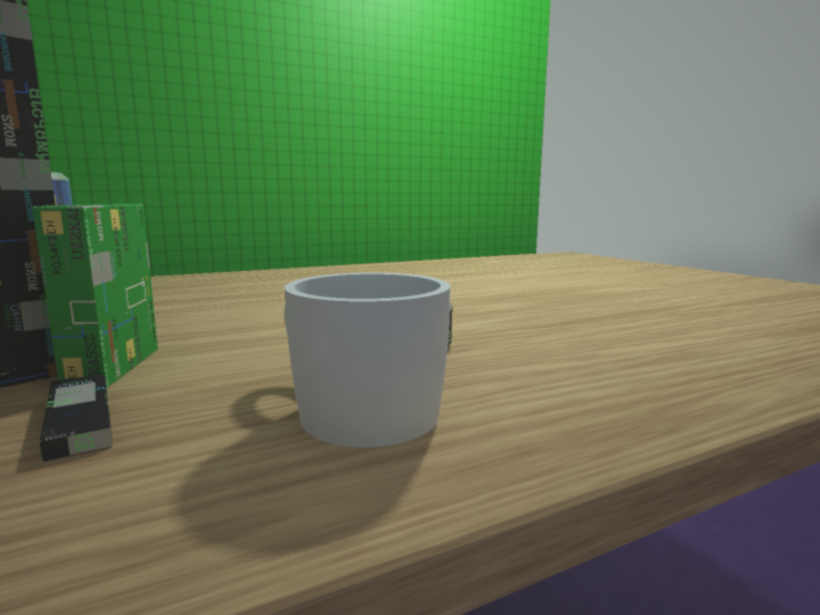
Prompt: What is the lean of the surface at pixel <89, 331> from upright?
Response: 0 degrees

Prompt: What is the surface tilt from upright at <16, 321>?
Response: 0 degrees

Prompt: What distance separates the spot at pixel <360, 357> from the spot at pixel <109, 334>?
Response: 6.8 inches

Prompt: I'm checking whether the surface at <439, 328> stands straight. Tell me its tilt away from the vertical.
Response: 1 degree

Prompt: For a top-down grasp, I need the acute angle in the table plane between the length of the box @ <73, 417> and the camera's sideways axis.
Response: 58 degrees

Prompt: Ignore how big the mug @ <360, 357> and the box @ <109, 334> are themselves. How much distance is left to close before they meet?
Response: 3.9 inches

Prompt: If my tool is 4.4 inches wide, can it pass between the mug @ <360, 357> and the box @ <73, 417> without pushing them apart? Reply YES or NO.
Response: NO

